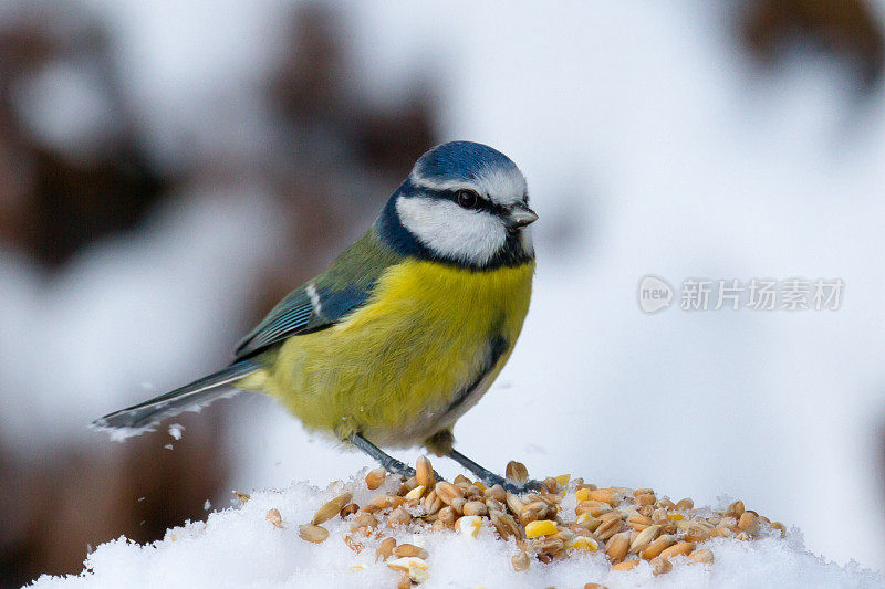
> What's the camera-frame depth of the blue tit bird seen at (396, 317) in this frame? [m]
0.283 m
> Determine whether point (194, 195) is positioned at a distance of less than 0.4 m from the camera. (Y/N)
Y
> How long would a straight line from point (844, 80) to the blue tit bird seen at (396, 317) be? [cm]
11.2 cm
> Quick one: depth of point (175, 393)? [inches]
11.7 in
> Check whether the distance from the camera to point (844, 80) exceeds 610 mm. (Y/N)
N
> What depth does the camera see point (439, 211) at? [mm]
282 mm
